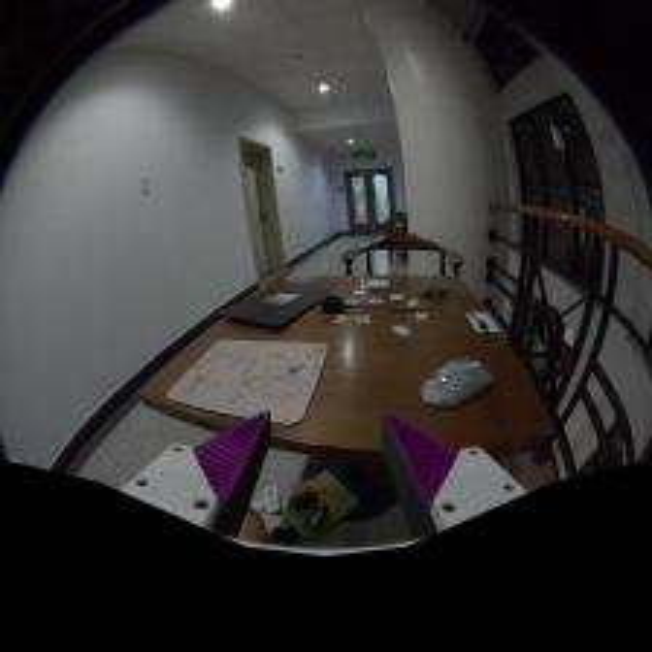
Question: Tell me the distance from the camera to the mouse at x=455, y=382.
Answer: roughly 32.5cm

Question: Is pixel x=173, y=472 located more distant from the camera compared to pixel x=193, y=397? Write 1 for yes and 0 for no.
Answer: 0

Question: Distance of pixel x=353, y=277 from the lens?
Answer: roughly 91.1cm

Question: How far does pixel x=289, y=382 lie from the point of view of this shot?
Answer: roughly 40.7cm

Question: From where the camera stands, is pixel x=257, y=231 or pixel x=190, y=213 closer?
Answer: pixel x=190, y=213

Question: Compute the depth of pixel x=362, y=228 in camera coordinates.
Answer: roughly 704.4cm

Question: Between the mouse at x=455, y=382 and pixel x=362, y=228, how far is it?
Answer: roughly 737.2cm

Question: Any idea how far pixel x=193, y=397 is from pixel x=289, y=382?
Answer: roughly 17.1cm

